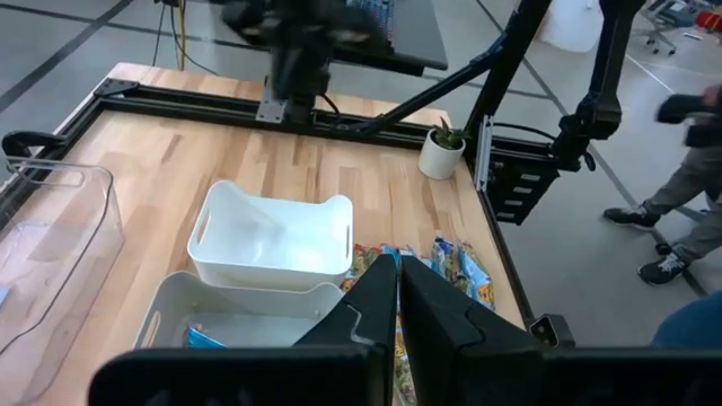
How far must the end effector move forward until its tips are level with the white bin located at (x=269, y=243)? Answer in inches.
Approximately 15.2 inches

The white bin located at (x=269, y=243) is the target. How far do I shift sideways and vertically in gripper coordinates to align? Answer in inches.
Left by 5.9 inches; down by 7.0 inches

